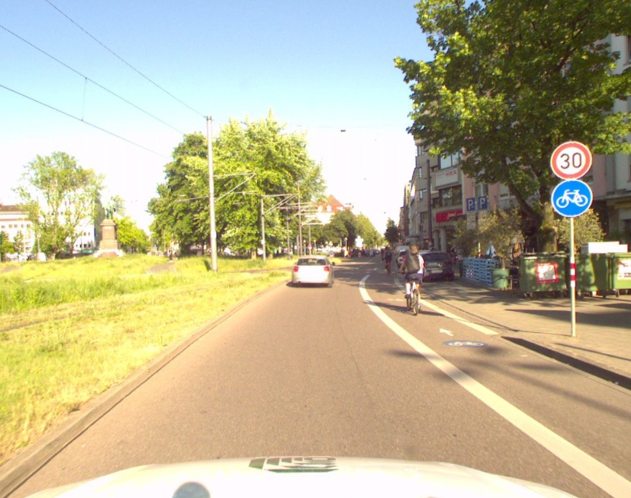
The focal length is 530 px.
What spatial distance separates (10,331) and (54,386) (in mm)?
6330

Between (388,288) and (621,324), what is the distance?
1215 cm

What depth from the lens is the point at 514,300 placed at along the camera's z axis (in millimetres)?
15539

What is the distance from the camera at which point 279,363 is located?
24.3 ft

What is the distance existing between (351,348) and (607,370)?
11.6 feet

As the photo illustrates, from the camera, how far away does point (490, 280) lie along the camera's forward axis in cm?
2085

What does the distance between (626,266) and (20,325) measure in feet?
54.2

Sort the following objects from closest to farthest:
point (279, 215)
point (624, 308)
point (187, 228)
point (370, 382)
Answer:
1. point (370, 382)
2. point (624, 308)
3. point (279, 215)
4. point (187, 228)

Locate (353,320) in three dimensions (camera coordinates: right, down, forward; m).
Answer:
(0.82, 1.64, 12.34)

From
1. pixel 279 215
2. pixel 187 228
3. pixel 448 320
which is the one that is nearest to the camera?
pixel 448 320

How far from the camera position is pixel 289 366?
7213 mm

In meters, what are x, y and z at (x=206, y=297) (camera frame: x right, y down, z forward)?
(-3.68, 1.60, 17.39)

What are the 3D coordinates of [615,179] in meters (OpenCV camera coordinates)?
(15.36, -3.54, 28.55)

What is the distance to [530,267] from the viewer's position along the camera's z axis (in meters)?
15.8

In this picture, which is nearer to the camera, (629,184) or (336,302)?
(336,302)

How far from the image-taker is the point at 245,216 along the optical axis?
5529 centimetres

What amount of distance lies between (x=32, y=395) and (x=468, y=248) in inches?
902

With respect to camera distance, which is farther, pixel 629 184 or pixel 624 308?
pixel 629 184

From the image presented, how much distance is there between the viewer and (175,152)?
6642 centimetres

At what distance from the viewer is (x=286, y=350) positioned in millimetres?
8404

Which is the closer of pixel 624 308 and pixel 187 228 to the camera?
pixel 624 308

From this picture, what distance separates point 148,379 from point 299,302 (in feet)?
33.1

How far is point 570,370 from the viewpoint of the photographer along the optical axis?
23.0 ft
